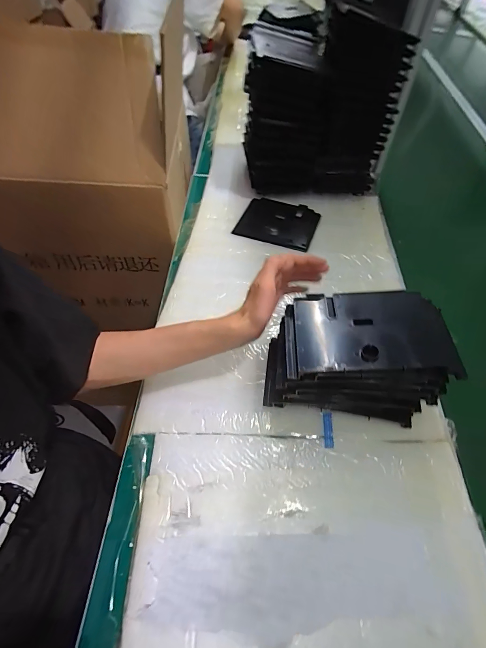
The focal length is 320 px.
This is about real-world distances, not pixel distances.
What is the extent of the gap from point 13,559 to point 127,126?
0.608m

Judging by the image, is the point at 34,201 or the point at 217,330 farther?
the point at 34,201

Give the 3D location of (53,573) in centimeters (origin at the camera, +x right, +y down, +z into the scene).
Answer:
(-20.0, 26.9, 33.4)

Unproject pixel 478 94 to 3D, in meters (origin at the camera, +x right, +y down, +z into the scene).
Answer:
(1.438, -1.355, 2.015)

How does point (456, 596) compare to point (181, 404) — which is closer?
point (456, 596)

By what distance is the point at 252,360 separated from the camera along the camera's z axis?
0.489 meters

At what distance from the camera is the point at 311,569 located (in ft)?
1.012

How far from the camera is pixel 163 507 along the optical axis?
363 millimetres

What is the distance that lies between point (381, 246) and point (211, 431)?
0.494 metres

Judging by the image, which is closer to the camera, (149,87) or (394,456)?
(394,456)

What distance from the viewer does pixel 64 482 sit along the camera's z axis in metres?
0.394

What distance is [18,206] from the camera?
0.649 metres

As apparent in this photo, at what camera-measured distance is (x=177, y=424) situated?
0.429 m

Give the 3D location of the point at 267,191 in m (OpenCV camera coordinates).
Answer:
(0.062, -0.277, 0.752)

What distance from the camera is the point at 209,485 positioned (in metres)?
0.374

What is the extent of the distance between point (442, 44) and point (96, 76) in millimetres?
2089

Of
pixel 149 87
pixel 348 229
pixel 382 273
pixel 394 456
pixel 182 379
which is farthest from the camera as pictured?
pixel 348 229

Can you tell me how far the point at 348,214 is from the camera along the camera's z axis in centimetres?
72.5

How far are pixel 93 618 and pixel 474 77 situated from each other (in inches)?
109.00

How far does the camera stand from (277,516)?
347mm

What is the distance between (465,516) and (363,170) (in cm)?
67.3

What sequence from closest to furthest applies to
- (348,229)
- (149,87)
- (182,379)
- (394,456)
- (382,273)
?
(394,456), (182,379), (149,87), (382,273), (348,229)

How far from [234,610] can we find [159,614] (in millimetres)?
74
